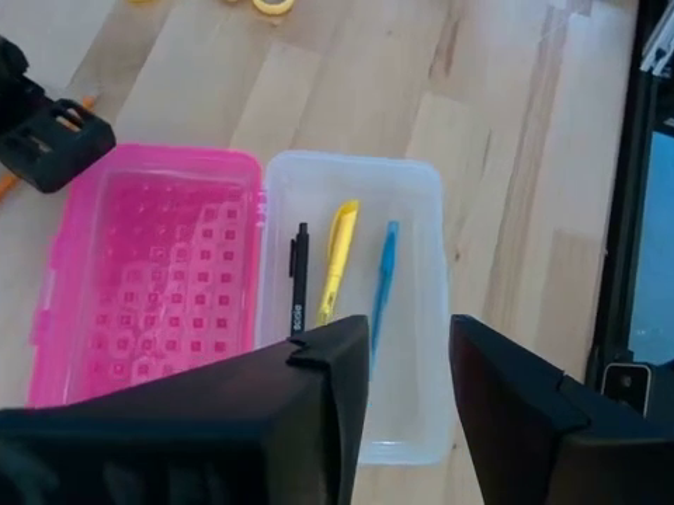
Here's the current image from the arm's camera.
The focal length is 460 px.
Looking at this photo, what's the depth of the spot at pixel 430,467?
A: 16 cm
B: 22 cm
C: 32 cm
Answer: C: 32 cm
The spot at pixel 365,309 closer than the spot at pixel 423,56?
A: Yes
B: No
Answer: A: Yes
Based on this photo, what's the distance between the spot at pixel 400,49 and the spot at pixel 430,467?
A: 36 cm
B: 79 cm
C: 53 cm
D: 117 cm
Answer: A: 36 cm
The spot at pixel 260,49 vs the spot at pixel 169,292: is the first one nearer the camera?
A: No
B: Yes
Answer: A: No
